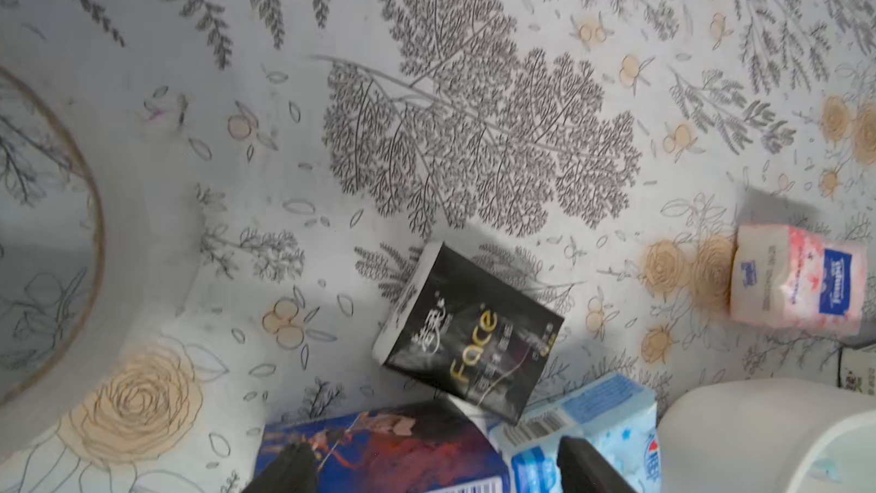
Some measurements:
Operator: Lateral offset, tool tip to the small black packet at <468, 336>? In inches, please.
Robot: right: 0.6
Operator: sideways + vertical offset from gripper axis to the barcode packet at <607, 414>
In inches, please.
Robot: right: 3.0 / down: 1.7
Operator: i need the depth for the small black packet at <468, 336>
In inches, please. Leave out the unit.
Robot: 5.3
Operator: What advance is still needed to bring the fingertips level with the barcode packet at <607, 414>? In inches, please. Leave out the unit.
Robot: 1.9
